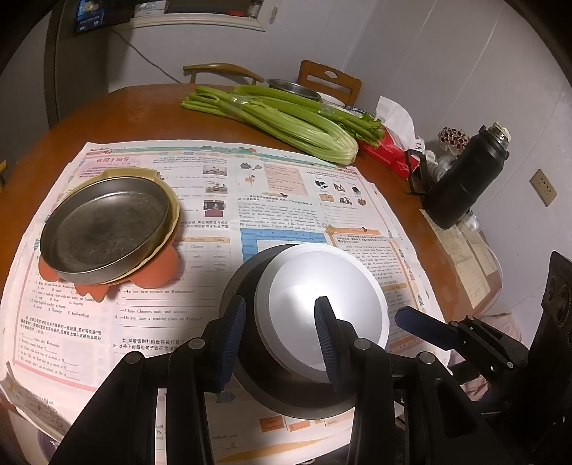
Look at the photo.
Query: The red tissue box @ 386,153 or the white bowl @ 322,283: which one is farther away from the camera?
Result: The red tissue box.
Query: Report the depth value at the black flask @ 461,178.
Result: Around 0.341m.
Query: In three-dimensional space, how far apart are the metal bowl @ 293,87 and the metal plate @ 104,228?
Result: Around 0.661m.
Query: Estimate the camera's range to the black bowl @ 304,404.
Result: Around 0.118m.
Query: Could you estimate how far the spot at 320,65 is from the camera?
Result: Around 0.937m.
